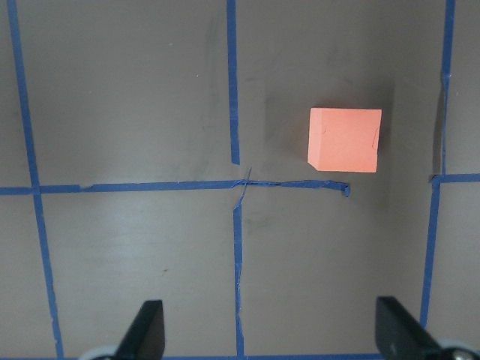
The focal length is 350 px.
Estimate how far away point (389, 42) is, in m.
0.389
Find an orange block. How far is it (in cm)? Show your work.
Location: (343, 134)
Edges: (343, 171), (345, 109)
Apparent size = √((345 - 343)² + (171 - 109)²) = 62 px
Real size ≈ 6.3 cm
Depth = focal length · real size / apparent size = 350 · 6.3 / 62 = 35.6 cm
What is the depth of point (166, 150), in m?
0.419
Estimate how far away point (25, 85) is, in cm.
40.4
